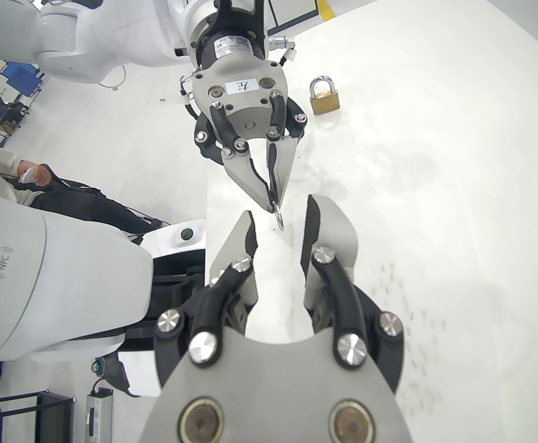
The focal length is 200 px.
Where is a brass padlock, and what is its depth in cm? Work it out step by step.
Location: (324, 102)
Endpoints: (310, 97), (337, 91)
Size in pixels = sqrt((337 - 310)^2 + (97 - 91)^2) = 28 px
Real size ≈ 4.1 cm
Depth = focal length * real size / size in pixels = 200 * 4.1 / 28 = 29.3 cm
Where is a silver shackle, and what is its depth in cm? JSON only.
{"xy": [328, 79], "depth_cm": 30.5}
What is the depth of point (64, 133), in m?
2.69
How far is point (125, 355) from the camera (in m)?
0.64
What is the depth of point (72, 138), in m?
2.53
